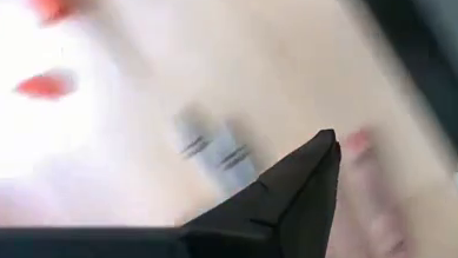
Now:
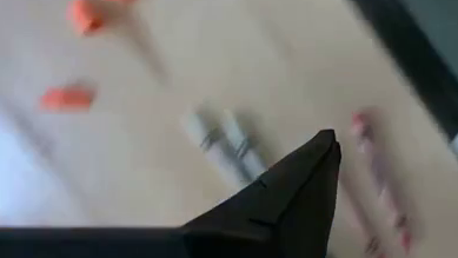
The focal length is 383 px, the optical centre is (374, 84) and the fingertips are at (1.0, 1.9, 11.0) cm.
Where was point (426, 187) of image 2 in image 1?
[426, 214]
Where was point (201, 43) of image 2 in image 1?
[183, 37]
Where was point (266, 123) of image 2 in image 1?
[257, 132]
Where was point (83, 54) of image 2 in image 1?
[52, 43]
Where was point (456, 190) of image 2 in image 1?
[456, 218]
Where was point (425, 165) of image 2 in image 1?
[426, 190]
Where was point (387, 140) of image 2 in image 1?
[386, 160]
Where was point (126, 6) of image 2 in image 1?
out of view
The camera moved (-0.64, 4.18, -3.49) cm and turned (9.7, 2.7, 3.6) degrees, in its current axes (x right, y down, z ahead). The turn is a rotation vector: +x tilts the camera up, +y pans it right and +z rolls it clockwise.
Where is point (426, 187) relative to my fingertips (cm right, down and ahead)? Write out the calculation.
Same point in image 1: (426, 214)
Lens distortion: small
Corrected for the turn = (426, 214) rotated by (-9.7, -2.7, -3.6) degrees = (422, 287)
Parallax in y = 287 - 187 = 100 px
Pixels from centre = 287 - 84 = 203 px
Depth = (focal length × move down - pixels from centre × move ahead) / parallax = (383 × 4.18 - 203 × (-3.49)) / 100 = (1600.94 - (-708.47)) / 100 = 2309.41 / 100 = 23.1 cm
Right of the camera = (x - centre x) × depth / focal length = (426 - 374) × 23.1 / 383 = 3.1 cm
Down from the camera = (y - centre y) × depth / focal length = (187 - 84) × 23.1 / 383 = 6.2 cm
From the fingertips = (right, down, depth) - fingertips = (3.1, 6.2, 23.1) - (1.0, 1.9, 11.0) = (2.1, 4.3, 12.1) cm
Between the fingers? no
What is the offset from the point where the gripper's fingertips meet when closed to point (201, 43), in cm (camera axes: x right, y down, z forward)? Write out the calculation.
Same point in image 1: (183, 37)
Lens distortion: small
Corrected for the turn = (183, 37) rotated by (-9.7, -2.7, -3.6) degrees = (160, 115)
Parallax in y = 115 - 43 = 72 px
Pixels from centre = 115 - 84 = 31 px
Depth = (focal length × move down - pixels from centre × move ahead) / parallax = (383 × 4.18 - 31 × (-3.49)) / 72 = (1600.94 - (-108.19)) / 72 = 1709.13 / 72 = 23.7 cm
Right of the camera = (x - centre x) × depth / focal length = (201 - 374) × 23.7 / 383 = -10.7 cm
Down from the camera = (y - centre y) × depth / focal length = (43 - 84) × 23.7 / 383 = -2.5 cm
From the fingertips = (right, down, depth) - fingertips = (-10.7, -2.5, 23.7) - (1.0, 1.9, 11.0) = (-11.7, -4.4, 12.7) cm
Between the fingers? no
